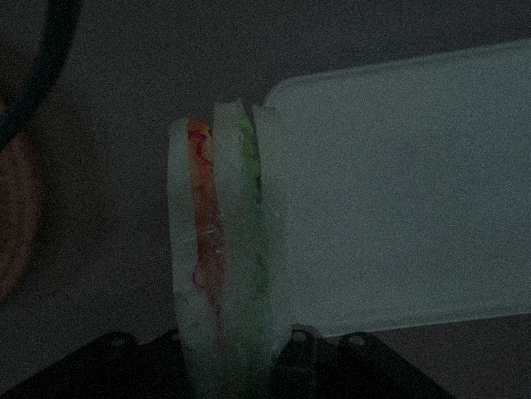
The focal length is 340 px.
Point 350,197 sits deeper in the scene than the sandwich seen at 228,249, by 22.6 cm.
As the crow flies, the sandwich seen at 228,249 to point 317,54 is 25.7 cm.
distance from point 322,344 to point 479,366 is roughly 36.0 cm
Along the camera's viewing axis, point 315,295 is 35.5 cm out.
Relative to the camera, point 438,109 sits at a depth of 31.1 cm.
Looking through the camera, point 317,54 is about 30.9 cm away.
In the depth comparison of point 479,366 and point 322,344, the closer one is point 322,344.
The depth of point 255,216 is 11.1 cm.
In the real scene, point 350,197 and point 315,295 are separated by 11.0 cm, point to point.
